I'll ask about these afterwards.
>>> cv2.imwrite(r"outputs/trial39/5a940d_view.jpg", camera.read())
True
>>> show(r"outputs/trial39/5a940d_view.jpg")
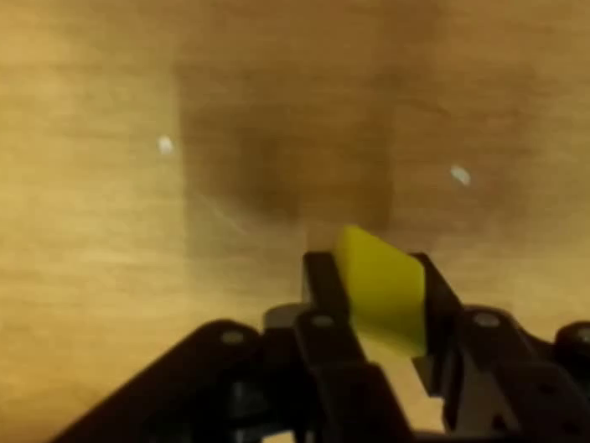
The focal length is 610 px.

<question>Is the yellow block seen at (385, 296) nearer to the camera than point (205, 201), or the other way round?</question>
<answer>The yellow block seen at (385, 296).</answer>
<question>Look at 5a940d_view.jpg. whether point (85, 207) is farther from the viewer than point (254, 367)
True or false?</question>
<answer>True.</answer>
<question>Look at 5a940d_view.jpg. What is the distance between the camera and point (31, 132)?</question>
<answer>17.0 centimetres.</answer>
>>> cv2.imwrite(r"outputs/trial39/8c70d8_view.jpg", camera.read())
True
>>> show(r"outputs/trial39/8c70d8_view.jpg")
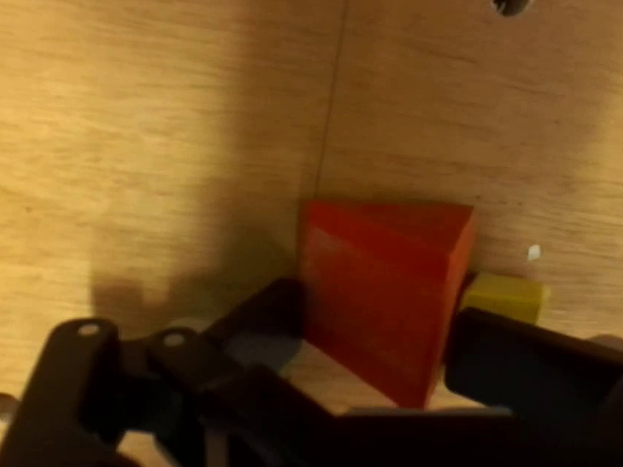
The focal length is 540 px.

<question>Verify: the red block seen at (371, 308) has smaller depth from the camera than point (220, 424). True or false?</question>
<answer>False.</answer>
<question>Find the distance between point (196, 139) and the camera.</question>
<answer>13.6 centimetres.</answer>
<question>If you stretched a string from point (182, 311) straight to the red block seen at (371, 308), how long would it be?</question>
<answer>5.3 centimetres.</answer>
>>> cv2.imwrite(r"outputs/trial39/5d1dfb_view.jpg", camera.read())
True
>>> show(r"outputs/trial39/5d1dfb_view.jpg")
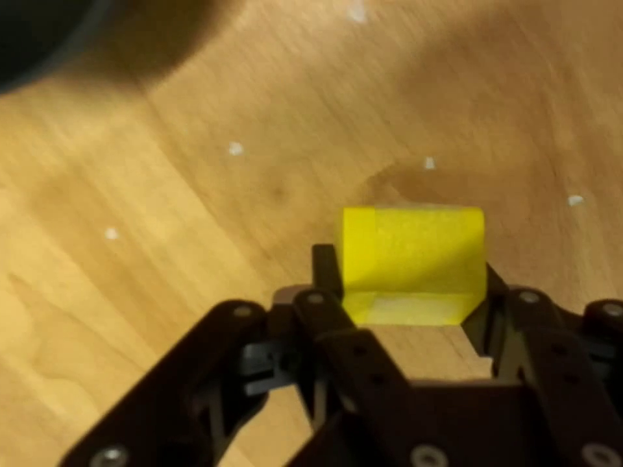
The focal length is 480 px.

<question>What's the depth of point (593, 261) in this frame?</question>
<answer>19.8 centimetres.</answer>
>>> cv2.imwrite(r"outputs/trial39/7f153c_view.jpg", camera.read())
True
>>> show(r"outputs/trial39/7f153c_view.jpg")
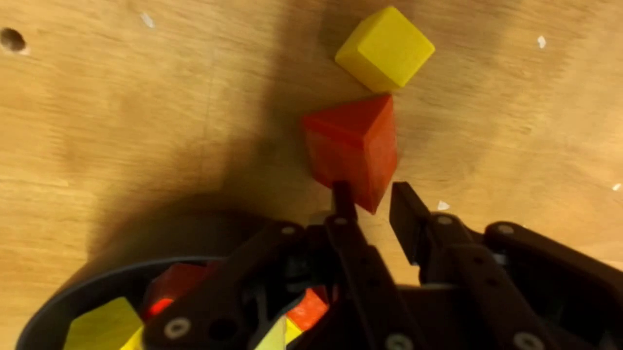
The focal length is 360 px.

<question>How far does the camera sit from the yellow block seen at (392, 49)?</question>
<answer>14.0 centimetres.</answer>
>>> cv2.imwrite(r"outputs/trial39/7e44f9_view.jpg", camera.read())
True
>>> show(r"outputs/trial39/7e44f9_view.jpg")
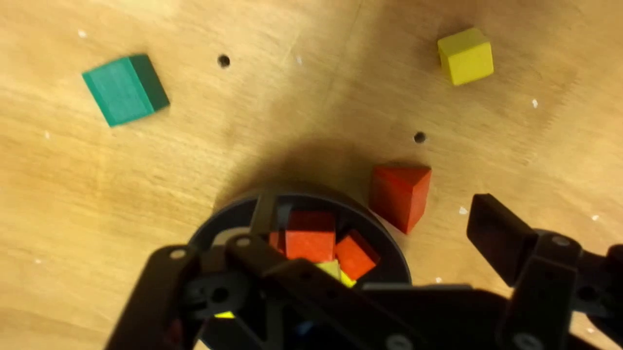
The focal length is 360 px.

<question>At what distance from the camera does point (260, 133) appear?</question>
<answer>28.3 centimetres.</answer>
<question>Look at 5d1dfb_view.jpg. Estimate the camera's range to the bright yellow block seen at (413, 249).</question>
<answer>14.0 centimetres.</answer>
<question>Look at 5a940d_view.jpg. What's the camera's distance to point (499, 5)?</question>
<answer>16.0 centimetres.</answer>
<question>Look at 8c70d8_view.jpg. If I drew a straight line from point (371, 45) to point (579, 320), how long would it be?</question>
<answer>10.2 centimetres.</answer>
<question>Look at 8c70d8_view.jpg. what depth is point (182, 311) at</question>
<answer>14.7 centimetres.</answer>
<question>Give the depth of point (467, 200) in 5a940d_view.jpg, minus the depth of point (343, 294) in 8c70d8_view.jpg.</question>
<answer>4.3 centimetres.</answer>
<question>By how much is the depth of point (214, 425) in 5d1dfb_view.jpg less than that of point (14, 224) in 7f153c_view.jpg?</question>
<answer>9.4 centimetres.</answer>
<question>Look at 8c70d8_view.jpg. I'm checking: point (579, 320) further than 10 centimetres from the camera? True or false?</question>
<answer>True.</answer>
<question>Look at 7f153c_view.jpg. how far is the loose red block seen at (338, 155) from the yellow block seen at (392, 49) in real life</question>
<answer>4.9 centimetres.</answer>
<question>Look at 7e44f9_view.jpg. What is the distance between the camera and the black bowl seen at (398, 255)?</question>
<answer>25.9 centimetres.</answer>
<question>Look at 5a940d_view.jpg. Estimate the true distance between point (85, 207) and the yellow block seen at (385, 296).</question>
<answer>9.2 centimetres.</answer>
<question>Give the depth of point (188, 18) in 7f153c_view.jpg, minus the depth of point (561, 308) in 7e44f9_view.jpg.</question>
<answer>7.0 centimetres.</answer>
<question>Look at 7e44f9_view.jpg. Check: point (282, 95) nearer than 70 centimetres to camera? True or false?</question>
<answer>True.</answer>
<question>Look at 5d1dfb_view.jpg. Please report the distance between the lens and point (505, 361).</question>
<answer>11.9 centimetres.</answer>
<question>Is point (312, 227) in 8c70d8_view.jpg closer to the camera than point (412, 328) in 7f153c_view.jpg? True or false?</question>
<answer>False.</answer>
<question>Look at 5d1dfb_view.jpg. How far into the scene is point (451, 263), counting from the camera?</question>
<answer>13.9 centimetres.</answer>
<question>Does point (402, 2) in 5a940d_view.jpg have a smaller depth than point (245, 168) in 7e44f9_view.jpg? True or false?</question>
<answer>True.</answer>
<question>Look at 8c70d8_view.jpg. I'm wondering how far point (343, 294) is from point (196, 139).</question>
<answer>5.4 centimetres.</answer>
